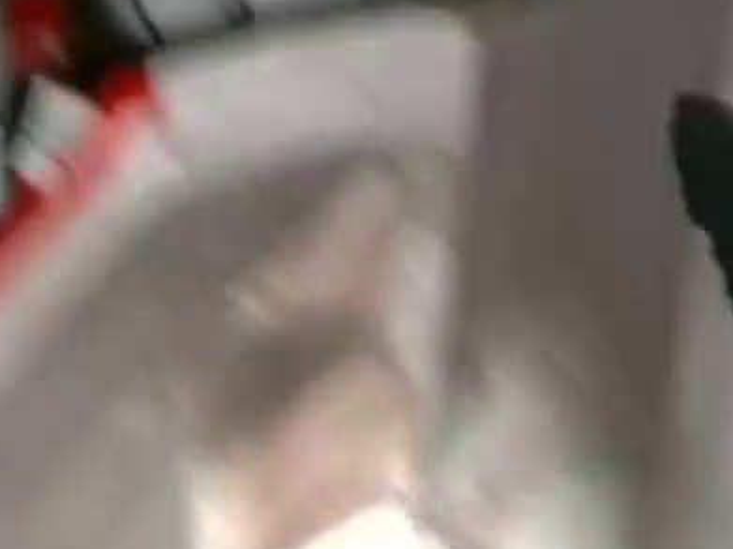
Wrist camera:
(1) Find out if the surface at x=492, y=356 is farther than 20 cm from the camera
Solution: yep
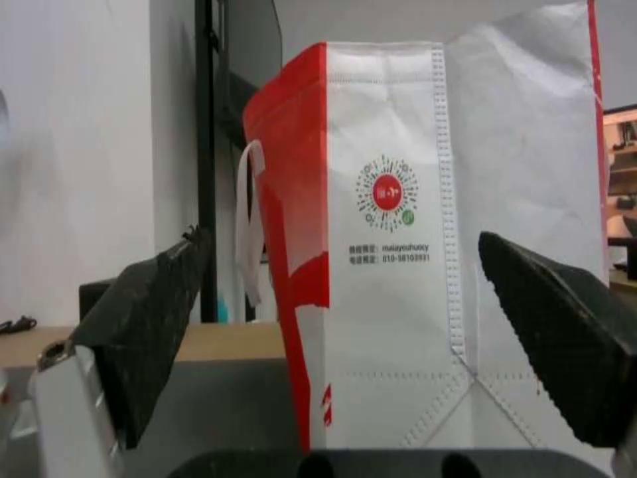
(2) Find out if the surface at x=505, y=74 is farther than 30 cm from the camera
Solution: nope
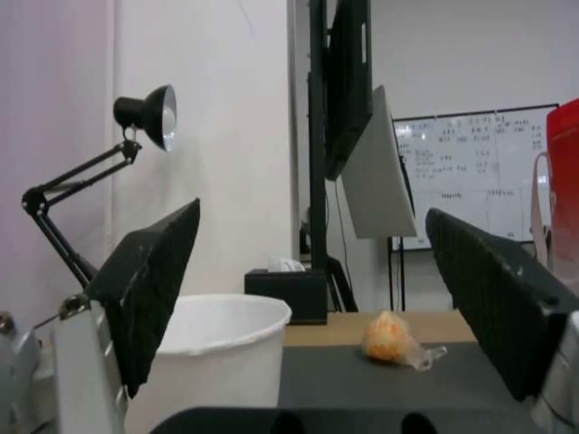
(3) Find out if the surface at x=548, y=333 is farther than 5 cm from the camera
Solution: yep
